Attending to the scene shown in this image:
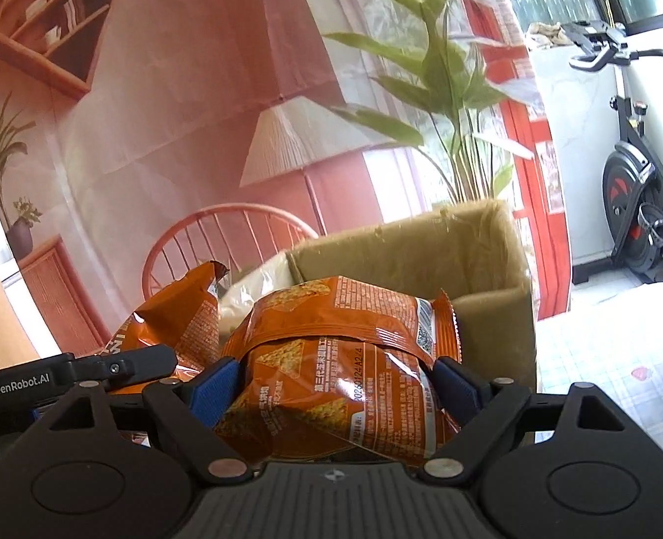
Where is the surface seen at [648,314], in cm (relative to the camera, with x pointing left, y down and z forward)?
(-46.7, 6.5, 39.1)

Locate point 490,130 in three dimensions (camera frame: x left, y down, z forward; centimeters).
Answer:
(-29.6, -26.1, 61.0)

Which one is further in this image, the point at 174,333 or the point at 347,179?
the point at 347,179

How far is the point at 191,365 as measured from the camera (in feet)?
0.693

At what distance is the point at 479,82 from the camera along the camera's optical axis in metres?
0.580

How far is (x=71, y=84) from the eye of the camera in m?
0.553

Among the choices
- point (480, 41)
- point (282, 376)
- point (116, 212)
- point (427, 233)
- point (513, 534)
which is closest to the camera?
point (513, 534)

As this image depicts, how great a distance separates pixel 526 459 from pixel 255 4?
719mm

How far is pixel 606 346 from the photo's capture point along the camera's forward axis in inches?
15.32

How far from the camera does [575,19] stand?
1234 mm

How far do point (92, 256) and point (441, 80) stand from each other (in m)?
0.782

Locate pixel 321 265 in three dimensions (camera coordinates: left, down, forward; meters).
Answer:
(0.014, -0.005, 0.501)

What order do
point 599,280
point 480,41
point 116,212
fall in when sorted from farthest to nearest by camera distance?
point 599,280, point 116,212, point 480,41

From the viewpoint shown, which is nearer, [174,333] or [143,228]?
[174,333]

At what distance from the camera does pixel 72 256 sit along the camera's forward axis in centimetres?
66.9

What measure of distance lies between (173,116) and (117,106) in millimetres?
132

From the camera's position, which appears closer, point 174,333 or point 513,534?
point 513,534

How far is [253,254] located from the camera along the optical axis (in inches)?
27.00

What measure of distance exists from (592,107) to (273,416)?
1.803m

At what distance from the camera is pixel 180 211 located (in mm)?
653

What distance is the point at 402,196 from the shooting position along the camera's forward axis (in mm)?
657

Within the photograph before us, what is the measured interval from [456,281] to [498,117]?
0.382 metres

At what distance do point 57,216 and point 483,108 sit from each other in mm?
898
